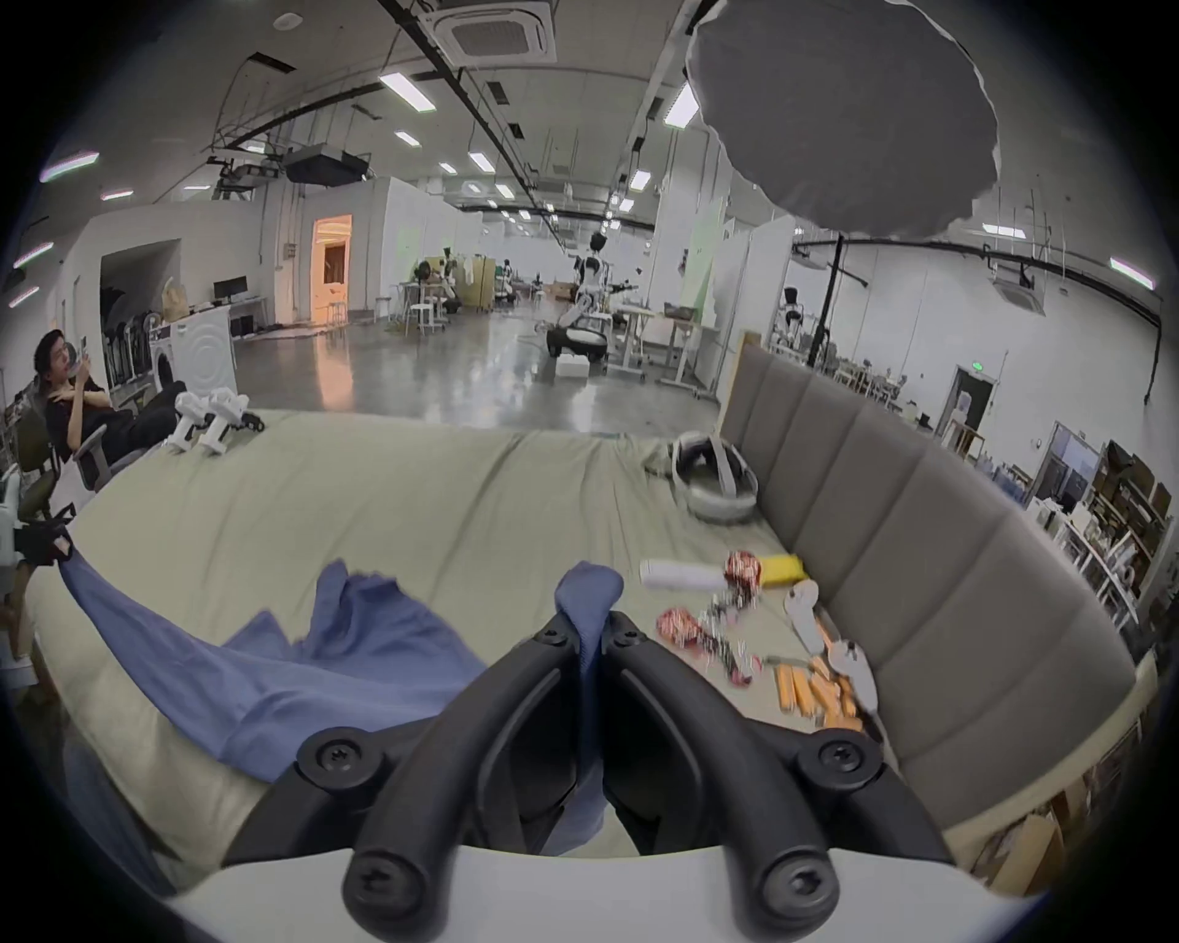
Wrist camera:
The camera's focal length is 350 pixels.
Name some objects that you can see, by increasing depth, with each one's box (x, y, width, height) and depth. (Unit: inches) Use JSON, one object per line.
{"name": "yellow object", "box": [809, 673, 32, 44], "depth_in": 14.1}
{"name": "yellow object", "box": [790, 666, 26, 52], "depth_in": 14.2}
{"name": "yellow object", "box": [774, 664, 21, 49], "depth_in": 15.1}
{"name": "red patterned snack wrapper", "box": [656, 608, 46, 40], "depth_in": 18.4}
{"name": "white plastic handle", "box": [784, 580, 41, 76], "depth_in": 19.4}
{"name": "white cylinder", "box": [640, 559, 88, 33], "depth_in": 21.6}
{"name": "yellow object", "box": [760, 554, 47, 33], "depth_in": 22.1}
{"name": "red patterned snack wrapper", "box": [725, 551, 37, 48], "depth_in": 22.2}
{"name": "white VR headset", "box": [671, 432, 87, 92], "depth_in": 29.4}

